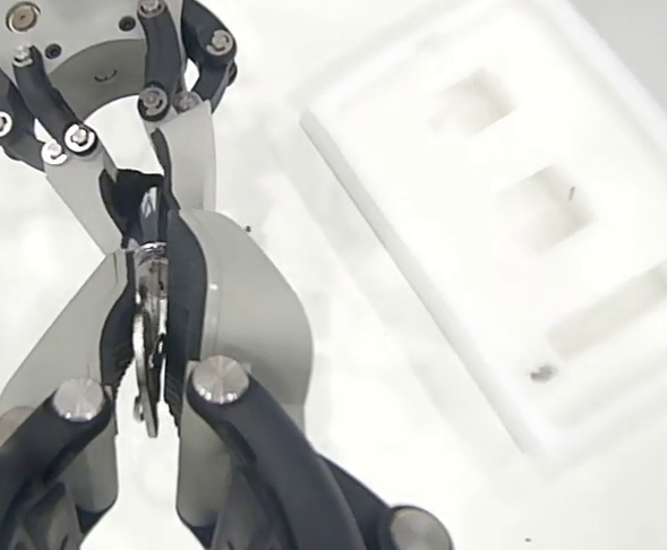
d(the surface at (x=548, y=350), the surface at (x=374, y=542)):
15 inches
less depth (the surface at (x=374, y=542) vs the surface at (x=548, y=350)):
the surface at (x=374, y=542)
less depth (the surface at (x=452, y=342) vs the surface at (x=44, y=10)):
the surface at (x=44, y=10)
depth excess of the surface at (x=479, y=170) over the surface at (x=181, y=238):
13 inches
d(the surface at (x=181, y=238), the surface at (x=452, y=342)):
14 inches
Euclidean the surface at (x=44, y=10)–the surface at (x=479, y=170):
14 inches
